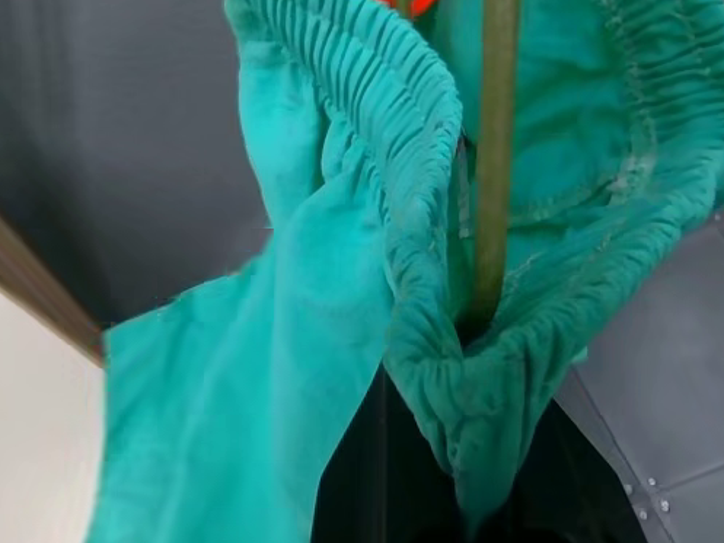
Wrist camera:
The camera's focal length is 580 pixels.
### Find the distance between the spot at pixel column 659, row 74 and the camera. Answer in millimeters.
95

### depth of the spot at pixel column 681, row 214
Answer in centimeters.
7.2

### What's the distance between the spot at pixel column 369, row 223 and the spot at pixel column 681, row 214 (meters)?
0.061

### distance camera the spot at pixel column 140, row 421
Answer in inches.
10.6

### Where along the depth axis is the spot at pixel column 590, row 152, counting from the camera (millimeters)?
105

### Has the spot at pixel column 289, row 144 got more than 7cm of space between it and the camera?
yes

